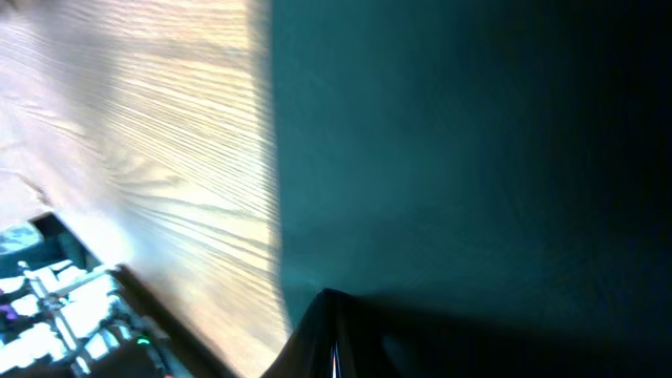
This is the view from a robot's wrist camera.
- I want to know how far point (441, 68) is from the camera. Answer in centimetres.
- About 10.1 cm.
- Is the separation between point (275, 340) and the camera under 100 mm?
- No
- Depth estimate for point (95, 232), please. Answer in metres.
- Close to 0.503 m.
